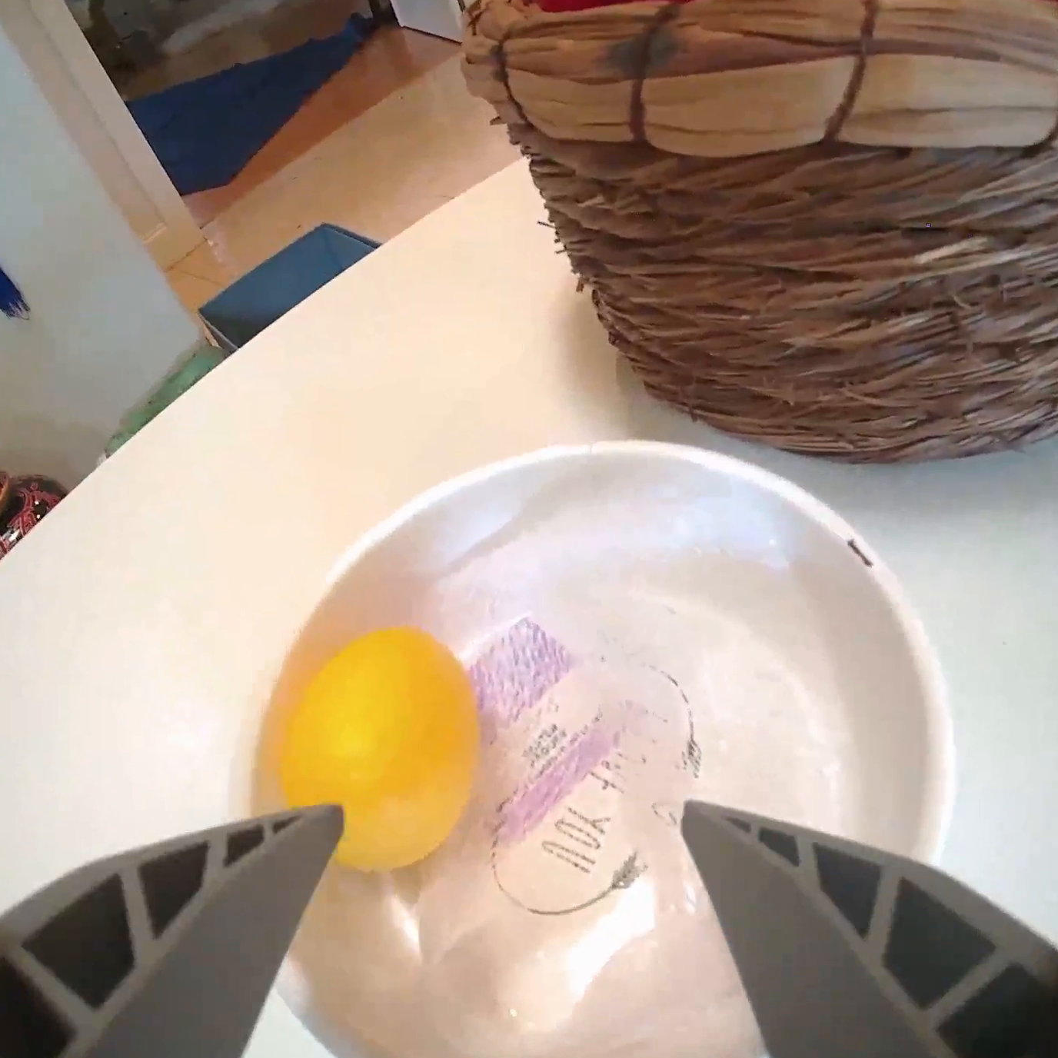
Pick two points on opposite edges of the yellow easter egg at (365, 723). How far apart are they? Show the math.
True size ≈ 4.6 cm
Edge pixels: (317, 667), (454, 828)
Size in pixels = √((454 − 317)² + (828 − 667)²) = 211 px
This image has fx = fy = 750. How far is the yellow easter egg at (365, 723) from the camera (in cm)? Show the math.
Distance = focal length × true size / size in pixels = 750 × 4.6 / 211 = 16.4 cm
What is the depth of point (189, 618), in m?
0.262
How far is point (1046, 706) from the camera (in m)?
0.166
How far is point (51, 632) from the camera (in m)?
0.282
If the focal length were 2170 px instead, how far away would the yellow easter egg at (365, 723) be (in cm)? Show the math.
Distance = focal length × true size / size in pixels = 2170 × 4.6 / 211 = 47.3 cm
